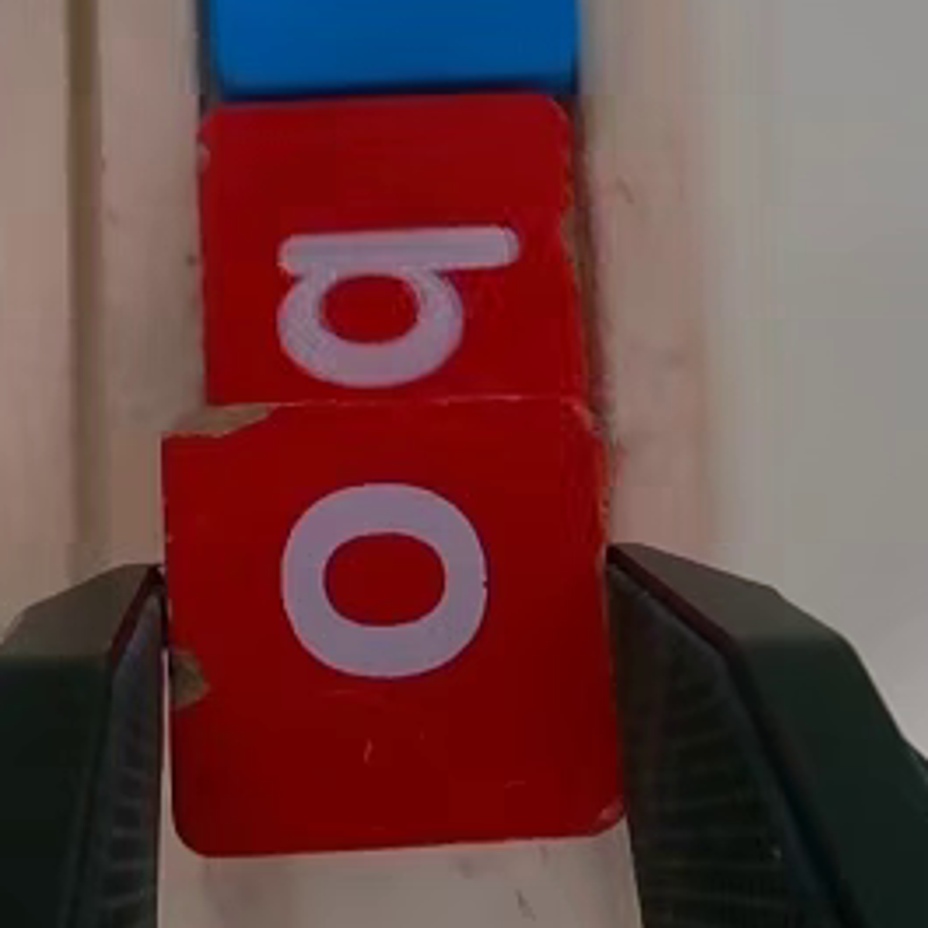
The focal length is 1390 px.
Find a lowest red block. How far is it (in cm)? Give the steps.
Position in the image: (379, 565)
Endpoints: (376, 405), (400, 845)
Apparent span = √((400 - 376)² + (845 - 405)²) = 441 px
Real span ≈ 3.1 cm
Depth = focal length × real span / apparent span = 1390 × 3.1 / 441 = 9.8 cm
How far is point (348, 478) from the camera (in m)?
0.098
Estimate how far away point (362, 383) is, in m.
0.112
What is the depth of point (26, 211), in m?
0.124
